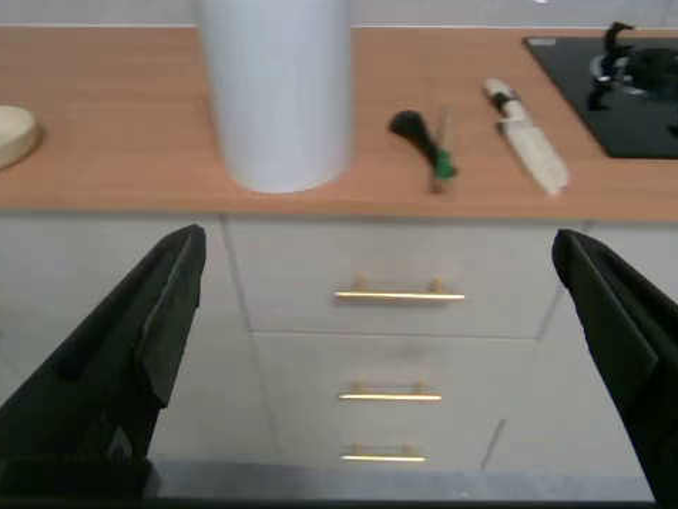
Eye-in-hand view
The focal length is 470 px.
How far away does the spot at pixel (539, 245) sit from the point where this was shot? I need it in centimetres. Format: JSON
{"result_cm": 49.0}
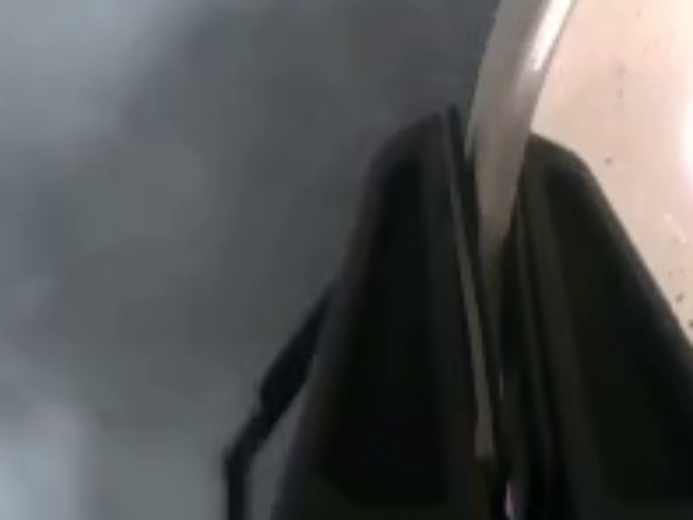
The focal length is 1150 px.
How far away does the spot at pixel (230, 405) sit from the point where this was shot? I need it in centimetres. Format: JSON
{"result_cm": 75.9}
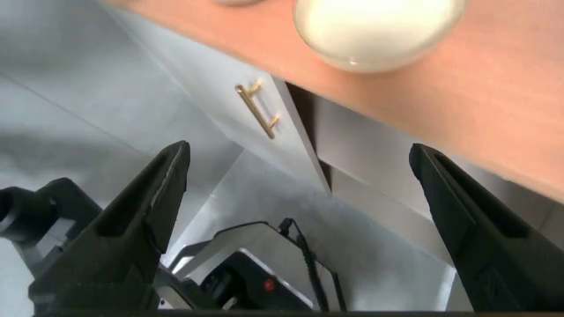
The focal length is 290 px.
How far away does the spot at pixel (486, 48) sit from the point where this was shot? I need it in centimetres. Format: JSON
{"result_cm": 24.2}
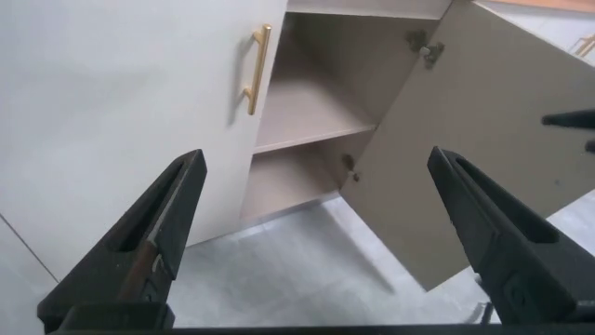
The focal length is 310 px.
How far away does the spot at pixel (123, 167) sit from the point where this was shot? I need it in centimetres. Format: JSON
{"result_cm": 45.5}
